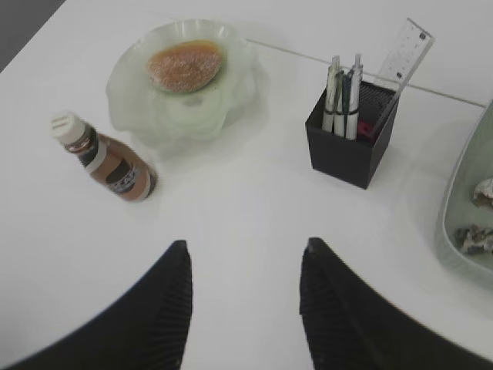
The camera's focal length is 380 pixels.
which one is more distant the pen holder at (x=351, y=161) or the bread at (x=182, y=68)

the bread

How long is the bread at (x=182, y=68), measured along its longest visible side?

10.9 cm

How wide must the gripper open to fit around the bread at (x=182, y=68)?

6.7 cm

